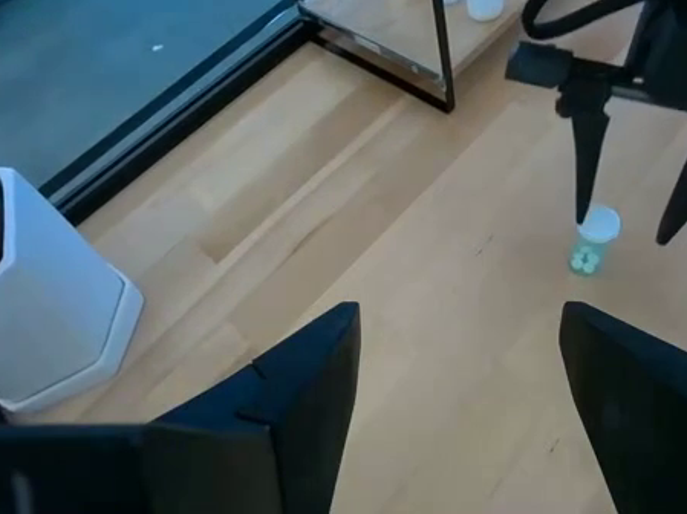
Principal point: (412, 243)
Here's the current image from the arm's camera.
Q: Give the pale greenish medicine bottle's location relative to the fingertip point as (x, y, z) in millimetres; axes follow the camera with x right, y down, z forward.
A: 114, -30, 218
